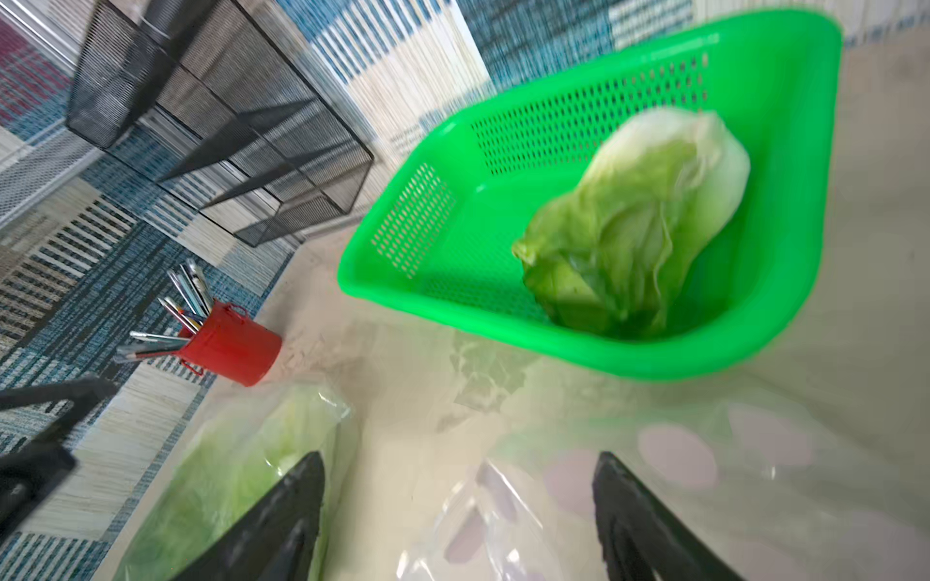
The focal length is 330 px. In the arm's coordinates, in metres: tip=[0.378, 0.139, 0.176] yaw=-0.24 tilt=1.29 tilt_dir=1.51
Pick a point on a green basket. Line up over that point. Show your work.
Green basket: pixel (753, 67)
Spot straight below the gripper: (605, 555)
Error right in the picture ≈ 0.195 m
Error up in the picture ≈ 0.231 m
Picture right, in the arm's axes = (cos(yaw), sin(yaw)) = (cos(-0.24), sin(-0.24)) = (0.971, -0.238)
Picture up, in the arm's axes = (-sin(yaw), cos(yaw)) = (0.238, 0.971)
Move = error right * picture right + error up * picture up = 0.195 * (0.971, -0.238) + 0.231 * (0.238, 0.971) = (0.244, 0.178) m
Target = tip + move = (0.378, 0.139) + (0.244, 0.178) = (0.622, 0.317) m
Distance to move = sqrt(0.244^2 + 0.178^2) = 0.302 m
Already lined up (within 0.02 m)? 0.302 >= 0.02, so no
